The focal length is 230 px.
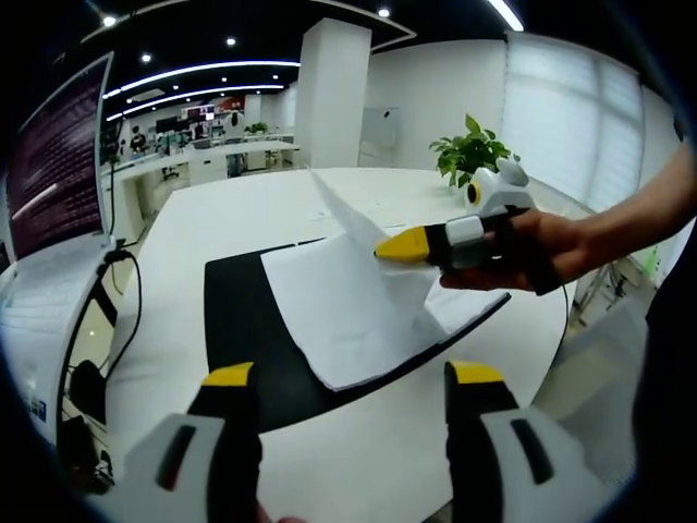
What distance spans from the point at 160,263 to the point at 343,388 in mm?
429

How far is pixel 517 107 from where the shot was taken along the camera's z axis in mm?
1532

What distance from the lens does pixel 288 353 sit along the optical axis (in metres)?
0.245

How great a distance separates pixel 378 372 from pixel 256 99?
821.3cm

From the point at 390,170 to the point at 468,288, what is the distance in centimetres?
121.1

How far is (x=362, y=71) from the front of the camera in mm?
2247

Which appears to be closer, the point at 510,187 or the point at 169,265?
the point at 510,187

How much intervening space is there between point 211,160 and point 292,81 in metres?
6.034

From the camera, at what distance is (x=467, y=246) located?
0.602 feet

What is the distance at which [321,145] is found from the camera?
268.2cm

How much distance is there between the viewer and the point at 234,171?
12.969 ft

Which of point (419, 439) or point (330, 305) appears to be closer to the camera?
point (419, 439)

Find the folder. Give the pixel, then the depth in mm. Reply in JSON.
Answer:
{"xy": [234, 316], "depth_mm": 280}

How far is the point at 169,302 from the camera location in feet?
0.907

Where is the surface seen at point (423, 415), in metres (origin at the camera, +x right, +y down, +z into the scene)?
(0.075, 0.160, 0.190)

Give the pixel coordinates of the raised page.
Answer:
(349, 223)

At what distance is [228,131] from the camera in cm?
334.8

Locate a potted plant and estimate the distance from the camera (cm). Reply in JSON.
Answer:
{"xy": [468, 158], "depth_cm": 78.7}

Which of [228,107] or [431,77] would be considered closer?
[431,77]

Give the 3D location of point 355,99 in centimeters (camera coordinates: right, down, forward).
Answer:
(6.3, -213.4, 249.4)
